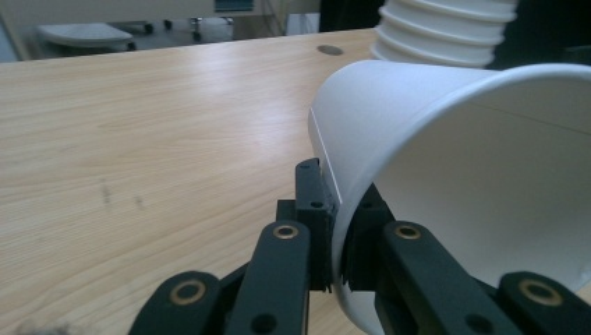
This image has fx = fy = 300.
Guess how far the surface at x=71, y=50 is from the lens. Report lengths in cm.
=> Roughly 166.4 centimetres from the viewpoint.
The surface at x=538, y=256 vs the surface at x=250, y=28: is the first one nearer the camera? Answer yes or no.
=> yes
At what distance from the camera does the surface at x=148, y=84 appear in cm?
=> Around 37.3 centimetres.
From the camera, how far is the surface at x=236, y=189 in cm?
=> It's about 25.9 centimetres away.
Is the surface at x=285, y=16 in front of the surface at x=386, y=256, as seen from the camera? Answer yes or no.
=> no
